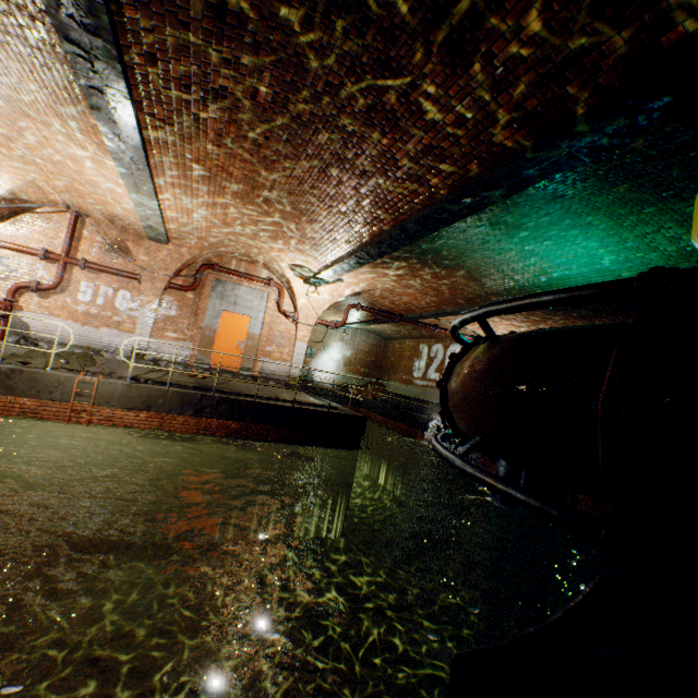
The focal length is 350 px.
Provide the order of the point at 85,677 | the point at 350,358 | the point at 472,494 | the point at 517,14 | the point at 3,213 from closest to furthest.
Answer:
the point at 517,14 < the point at 85,677 < the point at 3,213 < the point at 472,494 < the point at 350,358

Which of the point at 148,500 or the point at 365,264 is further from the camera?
the point at 148,500

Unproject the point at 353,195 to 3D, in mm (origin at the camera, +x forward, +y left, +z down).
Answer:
(6504, -91, -2856)

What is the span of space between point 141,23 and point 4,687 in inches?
228

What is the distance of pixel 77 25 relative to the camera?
3484 millimetres

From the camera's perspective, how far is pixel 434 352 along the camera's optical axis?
2102 centimetres

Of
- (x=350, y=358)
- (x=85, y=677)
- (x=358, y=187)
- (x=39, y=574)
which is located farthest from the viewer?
(x=350, y=358)

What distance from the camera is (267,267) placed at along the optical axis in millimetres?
12961

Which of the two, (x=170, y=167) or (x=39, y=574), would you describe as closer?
(x=170, y=167)

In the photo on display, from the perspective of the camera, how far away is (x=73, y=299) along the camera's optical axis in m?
10.9

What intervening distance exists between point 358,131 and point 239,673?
1064cm

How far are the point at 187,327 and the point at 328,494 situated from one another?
7625mm

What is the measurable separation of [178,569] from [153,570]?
24.1 inches

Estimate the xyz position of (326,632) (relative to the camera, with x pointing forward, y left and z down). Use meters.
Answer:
(8.96, 0.57, 7.27)

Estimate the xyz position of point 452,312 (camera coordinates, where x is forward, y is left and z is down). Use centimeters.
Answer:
(1281, -378, -134)

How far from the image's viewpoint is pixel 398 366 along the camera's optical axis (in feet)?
79.9

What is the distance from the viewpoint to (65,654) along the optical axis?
700 centimetres

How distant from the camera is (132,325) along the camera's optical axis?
11578mm

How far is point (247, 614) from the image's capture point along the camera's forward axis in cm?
885

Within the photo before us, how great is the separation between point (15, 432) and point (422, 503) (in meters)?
14.6

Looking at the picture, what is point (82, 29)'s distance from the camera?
3.53 meters

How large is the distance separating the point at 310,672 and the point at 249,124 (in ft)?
35.2

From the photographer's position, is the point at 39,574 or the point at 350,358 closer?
the point at 39,574
